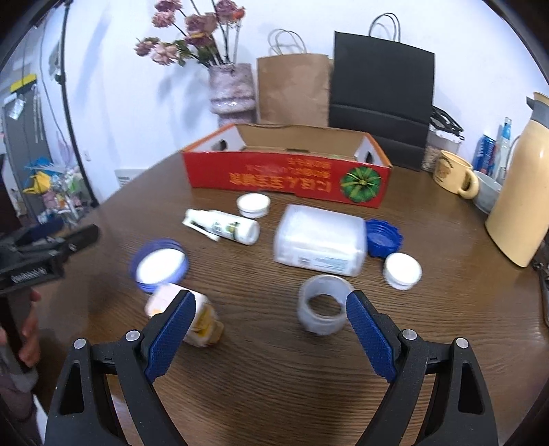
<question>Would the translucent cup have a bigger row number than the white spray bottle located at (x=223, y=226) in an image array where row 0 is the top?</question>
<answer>yes</answer>
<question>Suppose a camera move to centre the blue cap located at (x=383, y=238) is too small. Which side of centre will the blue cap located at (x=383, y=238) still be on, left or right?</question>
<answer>right</answer>
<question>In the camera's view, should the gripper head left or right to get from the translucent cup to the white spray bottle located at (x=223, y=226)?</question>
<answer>left</answer>
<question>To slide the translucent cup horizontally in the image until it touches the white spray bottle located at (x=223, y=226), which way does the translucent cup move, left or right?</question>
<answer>left</answer>
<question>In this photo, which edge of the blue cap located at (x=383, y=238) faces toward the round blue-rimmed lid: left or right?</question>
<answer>left</answer>
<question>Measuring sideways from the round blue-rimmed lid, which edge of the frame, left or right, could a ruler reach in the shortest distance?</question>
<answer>left</answer>
